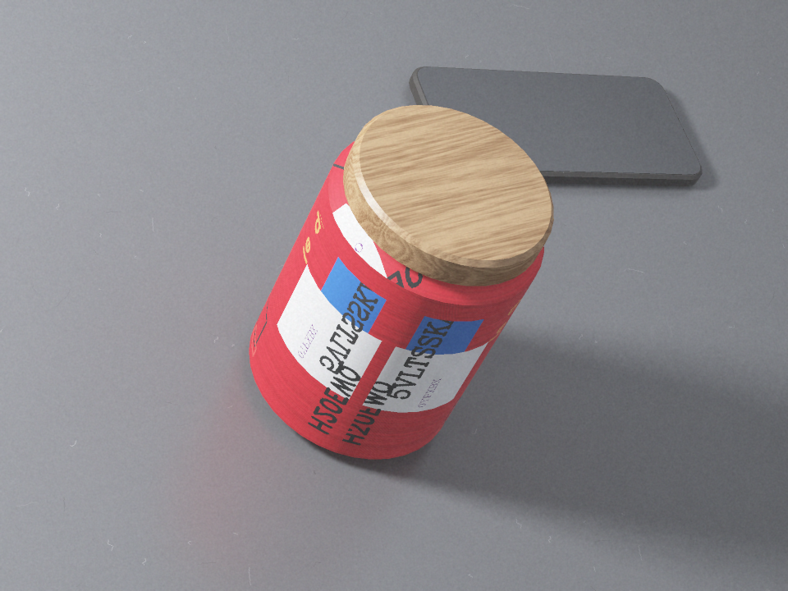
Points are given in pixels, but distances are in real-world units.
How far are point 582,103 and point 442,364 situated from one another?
0.276 m

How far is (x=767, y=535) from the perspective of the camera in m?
0.933

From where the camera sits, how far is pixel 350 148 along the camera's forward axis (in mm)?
833

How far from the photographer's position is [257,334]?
87.9 cm

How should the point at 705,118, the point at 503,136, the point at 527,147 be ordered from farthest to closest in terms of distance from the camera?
the point at 705,118 > the point at 527,147 > the point at 503,136

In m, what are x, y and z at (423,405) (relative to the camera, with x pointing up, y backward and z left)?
(-0.044, -0.852, -0.012)

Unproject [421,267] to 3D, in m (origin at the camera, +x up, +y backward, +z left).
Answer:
(0.011, -0.793, -0.010)

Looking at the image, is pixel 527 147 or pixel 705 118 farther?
pixel 705 118

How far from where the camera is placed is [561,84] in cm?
107.0

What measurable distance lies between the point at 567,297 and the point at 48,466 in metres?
0.276

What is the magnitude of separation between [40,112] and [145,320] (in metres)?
0.119

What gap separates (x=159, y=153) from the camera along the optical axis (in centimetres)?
95.1

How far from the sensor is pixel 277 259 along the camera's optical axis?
935mm

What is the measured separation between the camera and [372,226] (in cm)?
79.4

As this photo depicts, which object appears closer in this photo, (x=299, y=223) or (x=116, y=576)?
(x=116, y=576)

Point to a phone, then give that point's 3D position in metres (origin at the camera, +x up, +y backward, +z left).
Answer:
(573, 122), at (0.085, -1.054, -0.089)

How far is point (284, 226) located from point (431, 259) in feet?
0.568

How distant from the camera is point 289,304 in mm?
846
